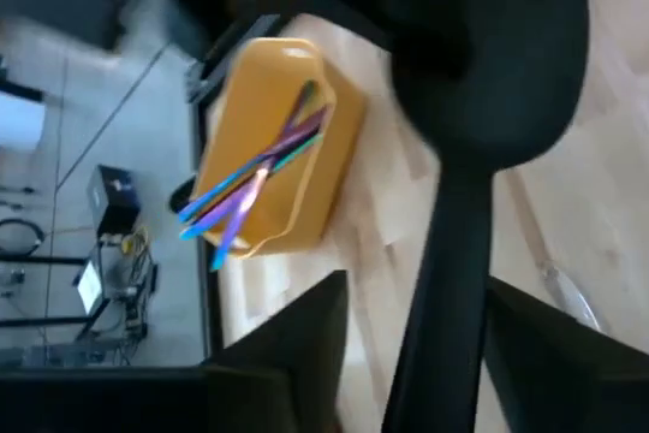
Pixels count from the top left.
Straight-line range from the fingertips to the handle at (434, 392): 3.9 cm.
